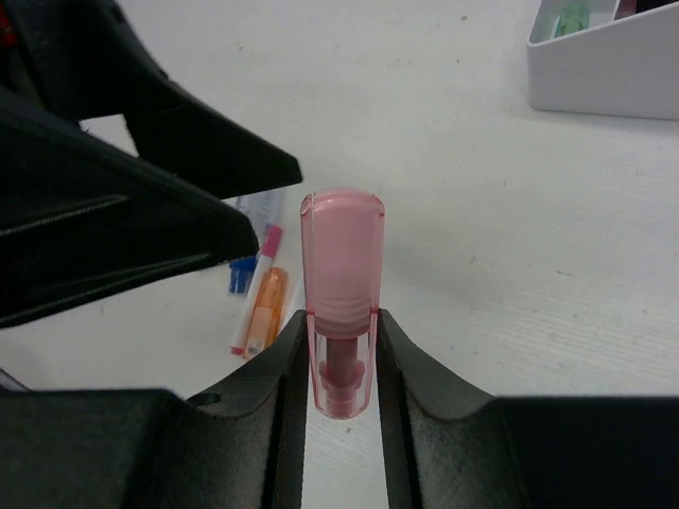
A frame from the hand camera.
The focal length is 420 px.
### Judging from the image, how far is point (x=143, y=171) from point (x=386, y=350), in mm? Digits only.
80

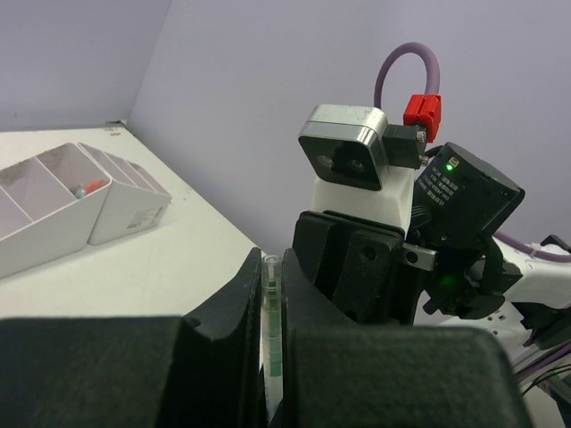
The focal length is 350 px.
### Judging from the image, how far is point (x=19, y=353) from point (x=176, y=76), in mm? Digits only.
900

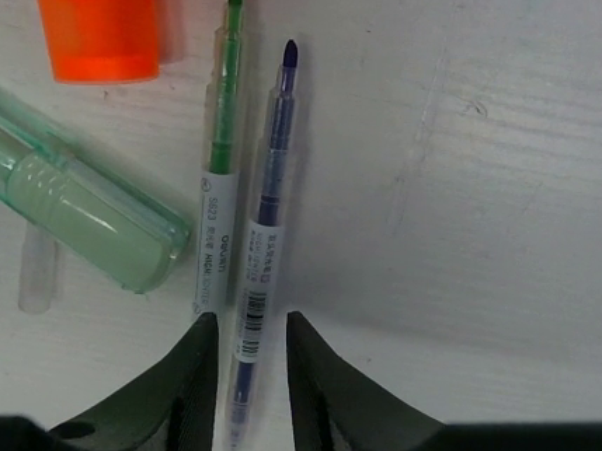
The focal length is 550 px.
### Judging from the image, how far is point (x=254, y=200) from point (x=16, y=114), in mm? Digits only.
68

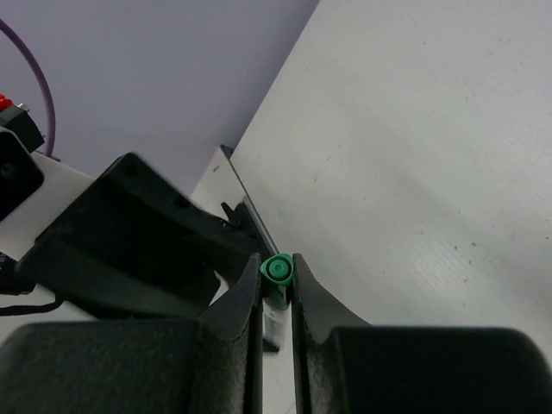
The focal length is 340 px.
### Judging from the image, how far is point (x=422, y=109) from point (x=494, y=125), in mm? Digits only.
82

